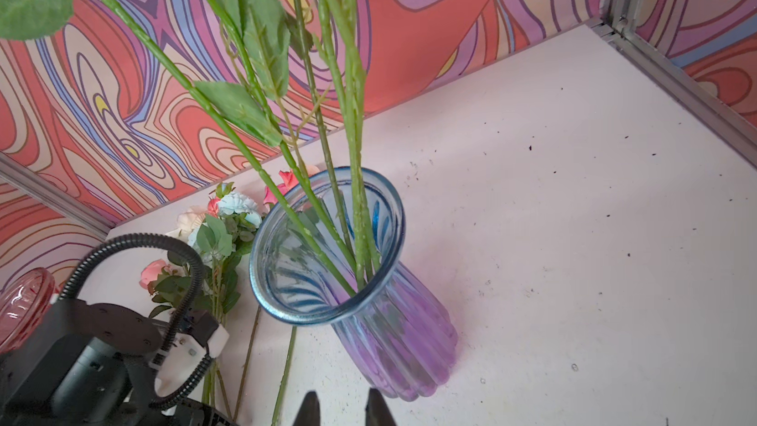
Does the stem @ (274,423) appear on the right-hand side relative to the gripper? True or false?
false

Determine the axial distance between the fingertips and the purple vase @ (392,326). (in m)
0.105 metres

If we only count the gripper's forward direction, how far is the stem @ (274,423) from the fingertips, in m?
0.166 metres

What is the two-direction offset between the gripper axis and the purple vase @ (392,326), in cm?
right: 4.2 centimetres; down: 6.8 centimetres

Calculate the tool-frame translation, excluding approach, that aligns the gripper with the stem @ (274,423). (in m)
left: 0.071 metres; down: 0.263 metres

